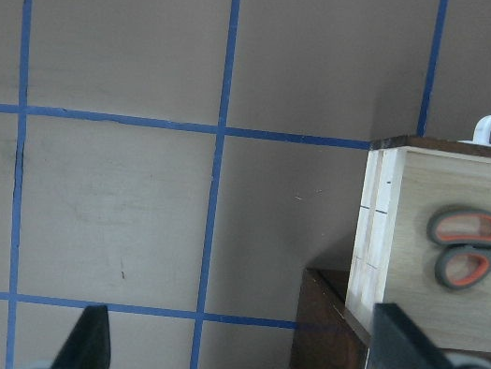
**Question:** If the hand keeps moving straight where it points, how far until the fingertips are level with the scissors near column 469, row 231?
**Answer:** 250 mm.

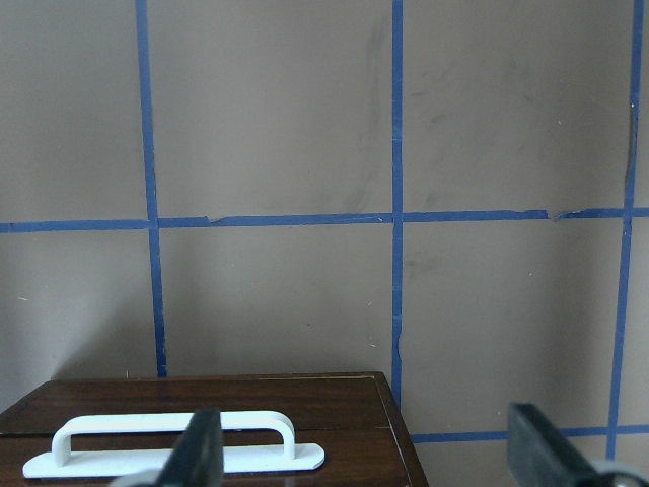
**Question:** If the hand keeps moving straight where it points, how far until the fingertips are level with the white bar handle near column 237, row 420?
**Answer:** 153 mm.

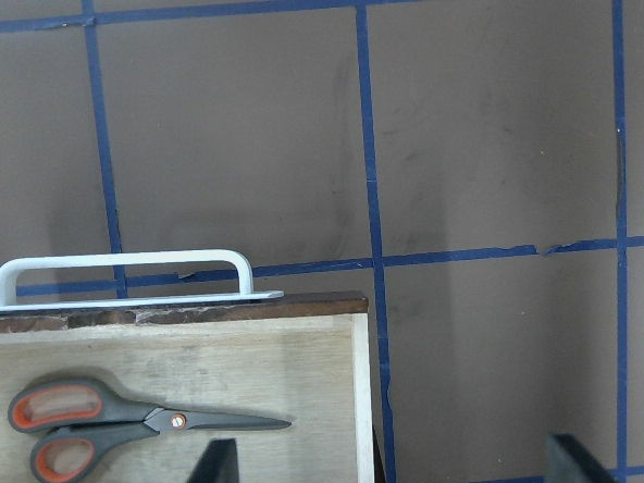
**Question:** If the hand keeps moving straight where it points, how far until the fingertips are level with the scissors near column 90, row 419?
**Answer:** 193 mm.

